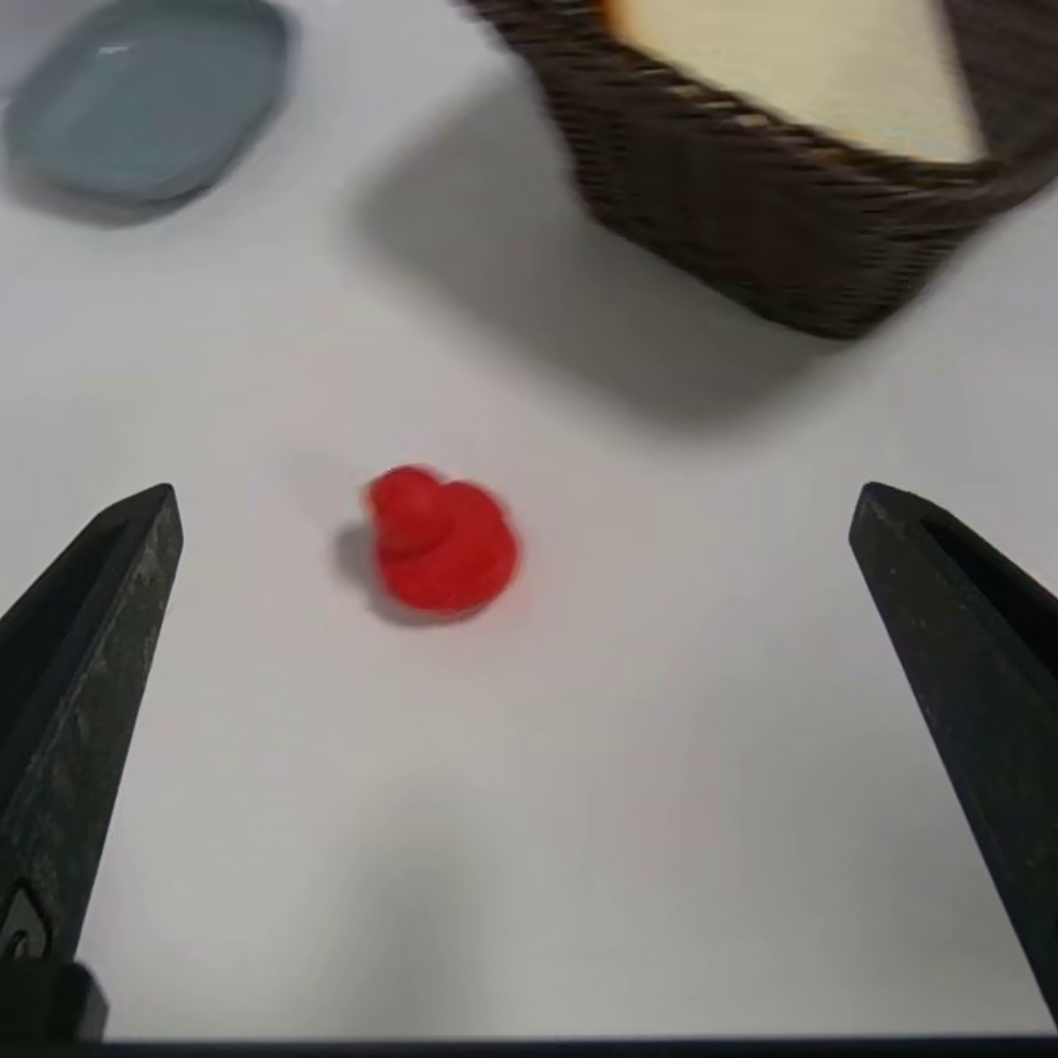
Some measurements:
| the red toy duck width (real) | 0.05 m |
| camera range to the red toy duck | 0.30 m |
